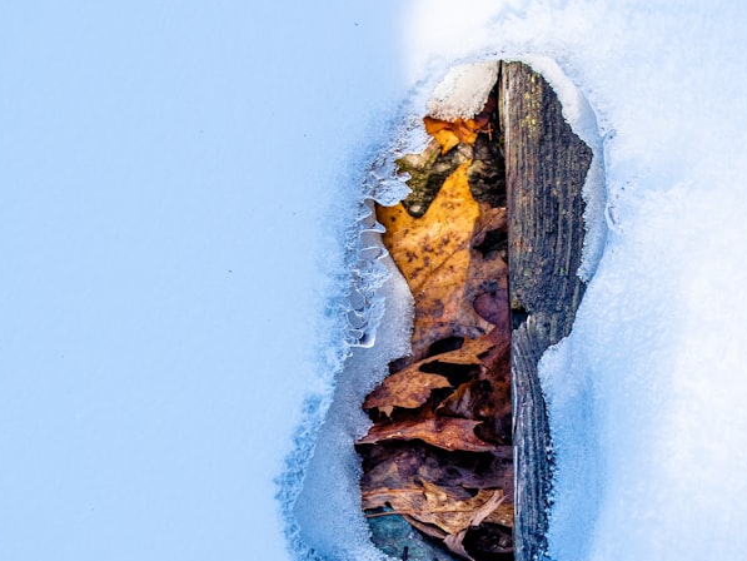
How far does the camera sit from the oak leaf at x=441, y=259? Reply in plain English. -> It's about 0.566 m away.
